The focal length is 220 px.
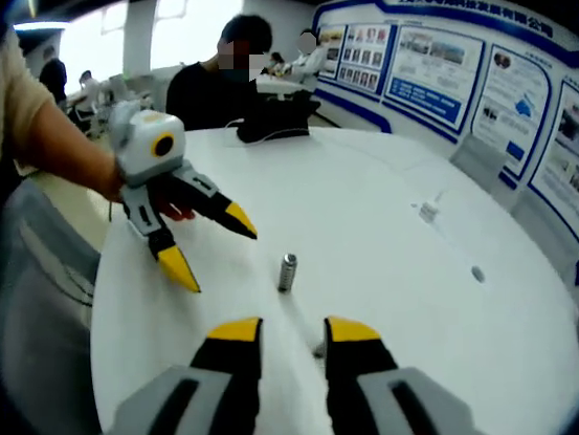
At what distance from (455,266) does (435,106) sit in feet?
7.285

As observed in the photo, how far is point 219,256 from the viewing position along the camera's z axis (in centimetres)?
27.3

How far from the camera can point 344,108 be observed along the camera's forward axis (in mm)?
3109

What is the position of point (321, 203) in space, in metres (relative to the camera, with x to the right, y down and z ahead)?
(0.058, -0.024, 0.392)

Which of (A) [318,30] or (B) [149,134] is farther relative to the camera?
(A) [318,30]

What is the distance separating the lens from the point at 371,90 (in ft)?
8.230

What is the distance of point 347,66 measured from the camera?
2806mm

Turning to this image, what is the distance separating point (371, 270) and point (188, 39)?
4350mm

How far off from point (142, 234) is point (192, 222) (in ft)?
0.481

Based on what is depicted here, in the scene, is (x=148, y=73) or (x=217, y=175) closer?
(x=217, y=175)

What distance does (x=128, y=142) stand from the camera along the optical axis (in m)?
0.152

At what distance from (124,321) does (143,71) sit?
4.454m

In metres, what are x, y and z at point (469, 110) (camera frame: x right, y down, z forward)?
(1.663, -0.991, 1.353)

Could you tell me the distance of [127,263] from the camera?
23.4 cm

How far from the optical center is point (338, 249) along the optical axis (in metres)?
0.310

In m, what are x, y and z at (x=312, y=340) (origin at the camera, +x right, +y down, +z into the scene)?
(0.023, 0.128, 0.205)

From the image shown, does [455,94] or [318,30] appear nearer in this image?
[455,94]

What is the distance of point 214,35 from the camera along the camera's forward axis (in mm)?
2717

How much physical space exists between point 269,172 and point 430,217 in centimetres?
34.9

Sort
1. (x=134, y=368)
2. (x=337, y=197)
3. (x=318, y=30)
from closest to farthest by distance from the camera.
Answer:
(x=134, y=368) < (x=337, y=197) < (x=318, y=30)

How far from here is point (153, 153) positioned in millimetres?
171

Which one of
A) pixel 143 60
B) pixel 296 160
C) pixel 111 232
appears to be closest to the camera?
pixel 111 232

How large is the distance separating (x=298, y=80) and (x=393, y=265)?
7.874ft
